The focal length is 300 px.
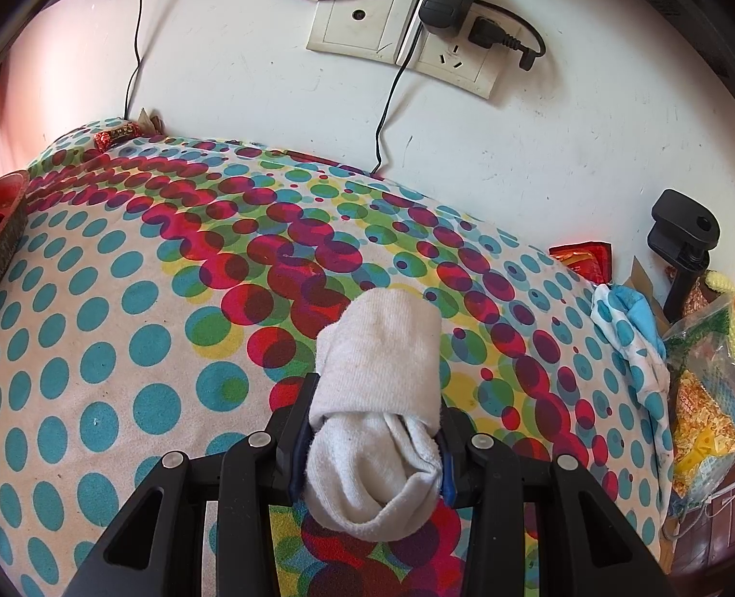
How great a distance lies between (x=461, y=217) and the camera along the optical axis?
0.861 ft

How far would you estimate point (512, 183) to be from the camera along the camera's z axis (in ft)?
0.80

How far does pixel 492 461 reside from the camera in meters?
0.07

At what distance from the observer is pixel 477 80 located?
18.4 cm

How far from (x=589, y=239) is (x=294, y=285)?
0.984 ft

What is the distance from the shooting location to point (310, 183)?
0.24 metres

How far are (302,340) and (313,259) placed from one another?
0.196 ft

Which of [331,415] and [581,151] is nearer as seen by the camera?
[331,415]

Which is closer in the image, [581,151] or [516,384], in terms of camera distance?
[516,384]

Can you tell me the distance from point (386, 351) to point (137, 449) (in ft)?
0.37

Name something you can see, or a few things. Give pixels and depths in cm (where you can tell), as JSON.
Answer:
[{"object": "black clamp", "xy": [683, 243]}, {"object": "plugged charger", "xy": [447, 6]}, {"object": "rolled white sock", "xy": [380, 407], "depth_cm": 7.6}, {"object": "dotted bedsheet", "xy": [128, 291], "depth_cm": 13.0}]

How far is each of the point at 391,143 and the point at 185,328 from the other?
0.23m

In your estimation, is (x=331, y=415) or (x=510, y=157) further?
(x=510, y=157)

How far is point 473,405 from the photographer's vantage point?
13.8 cm

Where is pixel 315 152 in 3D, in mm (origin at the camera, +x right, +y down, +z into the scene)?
(-53, -150, 275)

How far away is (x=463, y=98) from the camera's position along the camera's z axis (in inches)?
8.04

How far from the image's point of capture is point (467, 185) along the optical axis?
0.26 metres

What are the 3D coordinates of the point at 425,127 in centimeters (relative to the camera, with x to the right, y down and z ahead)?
(5.2, -15.5, 23.3)
